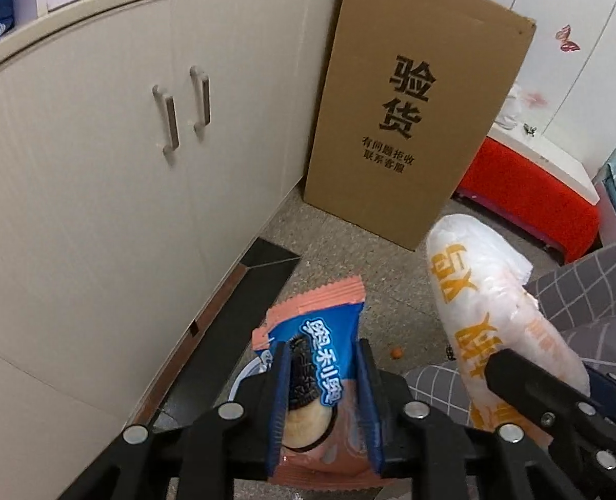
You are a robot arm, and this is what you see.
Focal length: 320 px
Tell me the distance from the viewpoint to the cookie wrapper @ x=316, y=390. [cm] Leave out the unit. Answer: 10.4
What's the camera-distance offset of the point at x=559, y=148 beyond the point at x=118, y=355 (cm)? Leave out the unit. Answer: 60.3
When you look at this picture and think about how far things are from the camera, which would you say is nearer, the point at x=239, y=349 or the point at x=100, y=151? Answer: point at x=100, y=151
